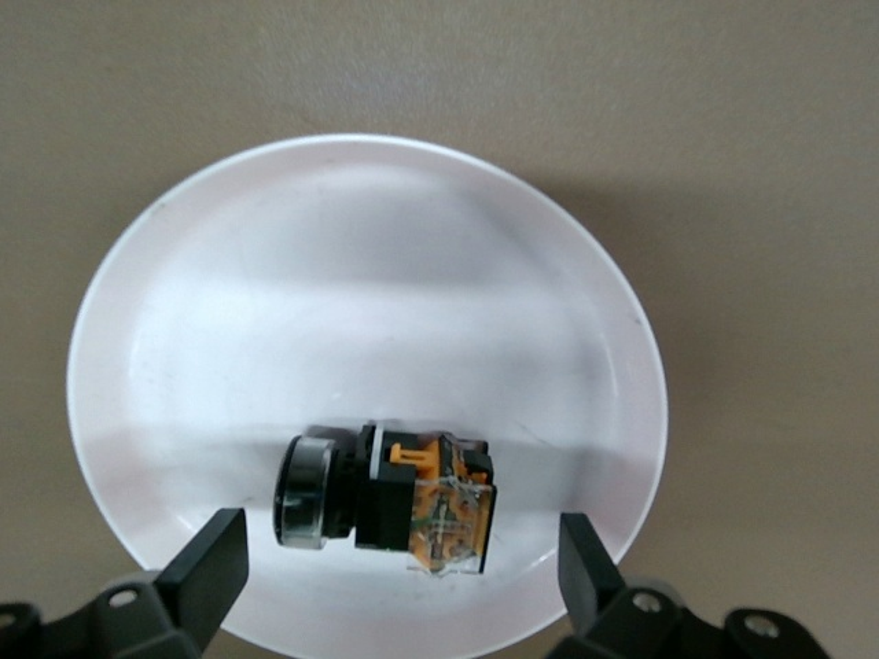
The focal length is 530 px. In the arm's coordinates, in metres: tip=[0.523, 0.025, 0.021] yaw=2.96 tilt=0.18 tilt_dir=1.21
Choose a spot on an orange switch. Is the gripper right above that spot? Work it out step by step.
Orange switch: pixel (392, 497)
Where the gripper would land: (407, 525)
Error right in the picture: about -0.005 m
Error up in the picture: about 0.010 m
Picture right, in the arm's axes = (cos(yaw), sin(yaw)) = (cos(2.96), sin(2.96)) = (-0.984, 0.181)
Picture up, in the arm's axes = (-sin(yaw), cos(yaw)) = (-0.181, -0.984)
Move = error right * picture right + error up * picture up = -0.005 * (-0.984, 0.181) + 0.010 * (-0.181, -0.984) = (0.003, -0.011) m
Goal = tip + move = (0.523, 0.025) + (0.003, -0.011) = (0.526, 0.014) m
Length of the move = sqrt(0.003^2 + (-0.011)^2) = 0.011 m
Lined up (within 0.02 m)? 0.011 < 0.02, so yes
